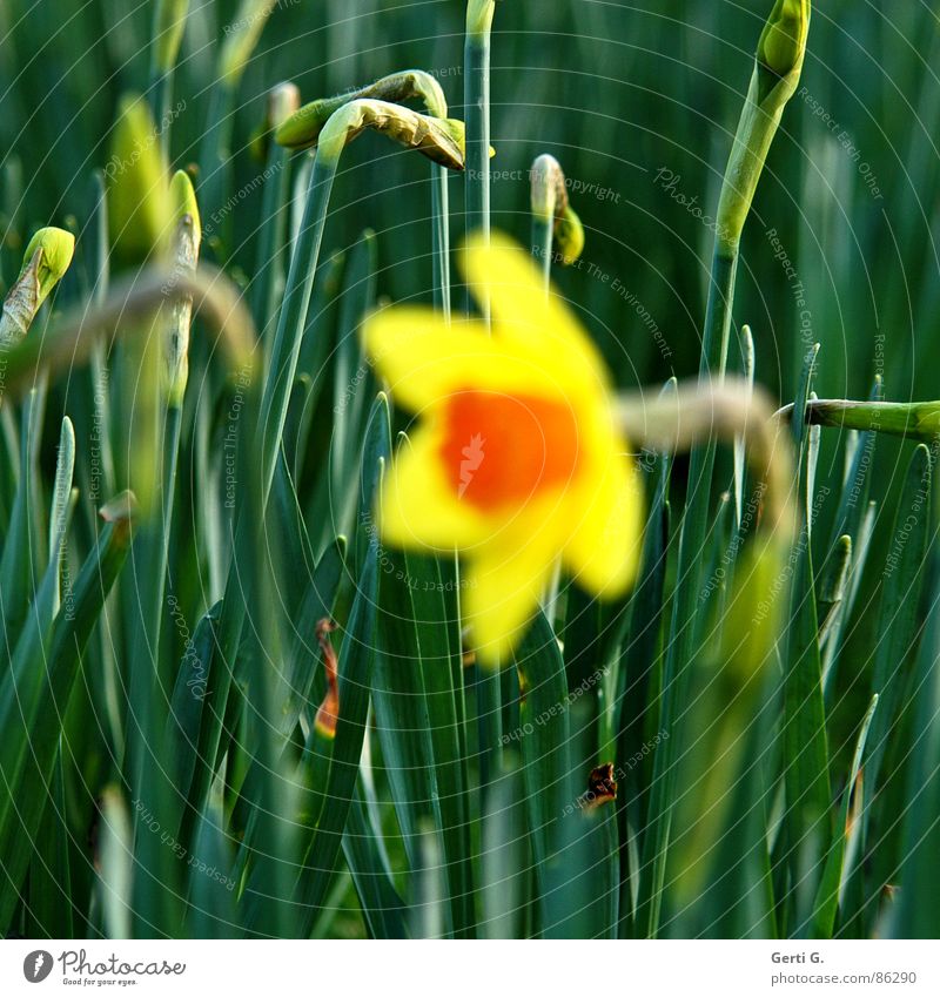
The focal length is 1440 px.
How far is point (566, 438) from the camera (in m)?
0.260
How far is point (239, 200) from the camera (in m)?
0.285
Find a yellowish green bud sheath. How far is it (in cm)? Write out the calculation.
Location: (182, 300)
Edge pixels: (175, 405), (187, 175)
Size in pixels = √((187 − 175)² + (405 − 175)²) = 230 px
Real size ≈ 4.3 cm
Depth = focal length × real size ÷ size in pixels = 1440 × 4.3 ÷ 230 = 26.9 cm
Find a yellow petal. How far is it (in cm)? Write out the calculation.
Location: (529, 308)
Edge pixels: (468, 241), (599, 385)
Size in pixels = √((599 − 468)² + (385 − 241)²) = 195 px
Real size ≈ 3.6 cm
Depth = focal length × real size ÷ size in pixels = 1440 × 3.6 ÷ 195 = 26.6 cm
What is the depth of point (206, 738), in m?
0.259
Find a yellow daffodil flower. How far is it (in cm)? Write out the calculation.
Location: (505, 448)
Edge pixels: (467, 247), (519, 634)
Size in pixels = √((519 − 467)² + (634 − 247)²) = 390 px
Real size ≈ 7.2 cm
Depth = focal length × real size ÷ size in pixels = 1440 × 7.2 ÷ 390 = 26.6 cm
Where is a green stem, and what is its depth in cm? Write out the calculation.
Location: (684, 603)
Edge pixels: (651, 936), (722, 250)
Size in pixels = √((722 − 651)² + (936 − 250)²) = 690 px
Real size ≈ 12.6 cm
Depth = focal length × real size ÷ size in pixels = 1440 × 12.6 ÷ 690 = 26.3 cm
